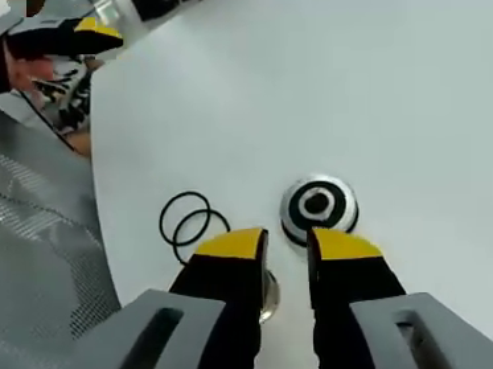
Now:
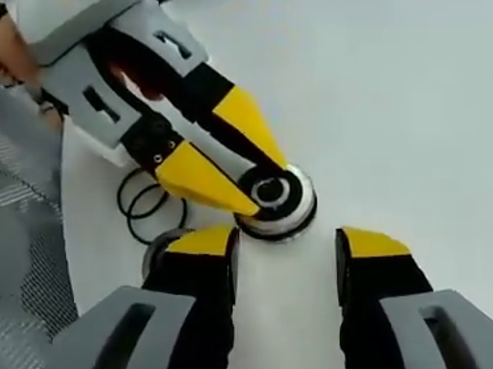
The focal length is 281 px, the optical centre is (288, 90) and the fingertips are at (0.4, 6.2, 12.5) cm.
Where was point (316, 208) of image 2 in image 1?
[357, 216]
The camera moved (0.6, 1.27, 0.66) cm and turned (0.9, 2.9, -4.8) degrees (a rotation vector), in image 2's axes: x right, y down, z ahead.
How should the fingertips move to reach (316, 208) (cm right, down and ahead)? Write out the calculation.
Match in image 1: (357, 216)
Lens distortion: too large to triangulate
Depth by eye: about 13.2 cm
Right of the camera: about 1.4 cm
Down from the camera: about 5.9 cm
From the fingertips = (right, down, depth) - fingertips = (1.4, 5.9, 13.2) - (0.4, 6.2, 12.5) = (1.0, -0.3, 0.7) cm
Is that point where the fingertips would close? maybe
